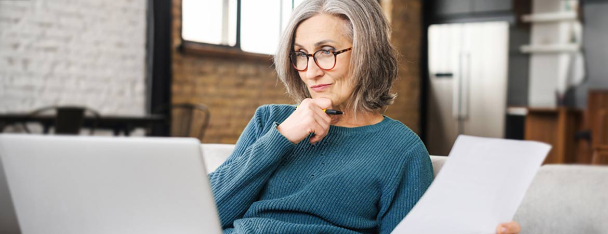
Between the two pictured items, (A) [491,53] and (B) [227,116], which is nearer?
(B) [227,116]

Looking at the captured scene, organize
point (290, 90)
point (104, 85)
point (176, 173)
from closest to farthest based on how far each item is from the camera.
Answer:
point (176, 173) < point (290, 90) < point (104, 85)

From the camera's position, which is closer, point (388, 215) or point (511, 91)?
point (388, 215)

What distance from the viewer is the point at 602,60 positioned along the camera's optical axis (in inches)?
244

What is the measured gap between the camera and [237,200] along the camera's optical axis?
114cm

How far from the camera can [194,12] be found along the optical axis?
432 cm

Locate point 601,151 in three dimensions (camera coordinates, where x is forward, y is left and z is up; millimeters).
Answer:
(3699, -1893, -217)

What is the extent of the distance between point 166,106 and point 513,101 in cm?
411

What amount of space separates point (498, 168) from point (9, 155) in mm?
676

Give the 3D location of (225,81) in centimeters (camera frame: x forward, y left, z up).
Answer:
(455, 62, 28)

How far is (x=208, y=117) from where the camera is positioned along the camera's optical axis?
426cm

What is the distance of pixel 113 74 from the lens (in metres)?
3.86

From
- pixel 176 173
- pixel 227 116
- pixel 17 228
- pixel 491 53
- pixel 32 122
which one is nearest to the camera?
pixel 176 173

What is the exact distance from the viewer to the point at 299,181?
117 cm

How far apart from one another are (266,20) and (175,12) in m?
0.97

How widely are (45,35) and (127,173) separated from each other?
3.12 metres

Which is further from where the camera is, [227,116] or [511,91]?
[511,91]

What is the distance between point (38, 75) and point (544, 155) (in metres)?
3.32

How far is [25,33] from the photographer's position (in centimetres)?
343

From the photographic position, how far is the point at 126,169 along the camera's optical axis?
740 mm

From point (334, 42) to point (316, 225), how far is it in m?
0.38

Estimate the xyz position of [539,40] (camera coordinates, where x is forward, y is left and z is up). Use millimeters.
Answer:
(6340, -2570, 836)

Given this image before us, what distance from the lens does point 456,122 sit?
665 centimetres
